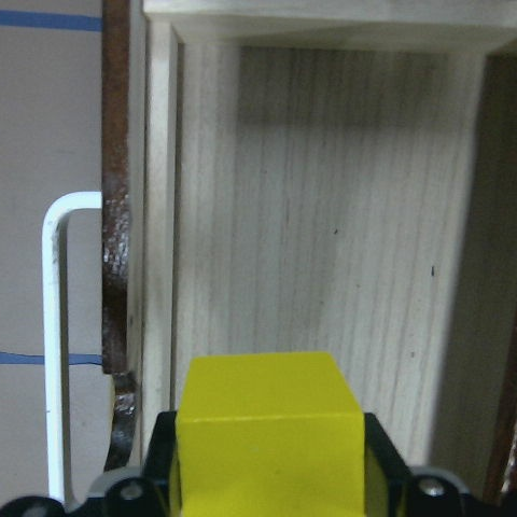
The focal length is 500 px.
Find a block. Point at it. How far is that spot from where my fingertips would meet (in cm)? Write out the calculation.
Where the fingertips would meet: pixel (265, 439), depth ≈ 16.0 cm
Block: pixel (270, 428), depth ≈ 13.3 cm
Forward = object depth - fingertip depth = 13.3 - 16.0 = -2.7 cm
Right of the fingertips ≈ -0.1 cm
Down from the fingertips ≈ -1.3 cm
Straight-line distance = √(forward² + right² + down²) = √((-2.7)² + (-0.1)² + (-1.3)²) = 3.0 cm
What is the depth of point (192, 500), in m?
0.136
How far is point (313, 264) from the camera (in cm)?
25.2
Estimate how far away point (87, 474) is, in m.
0.405
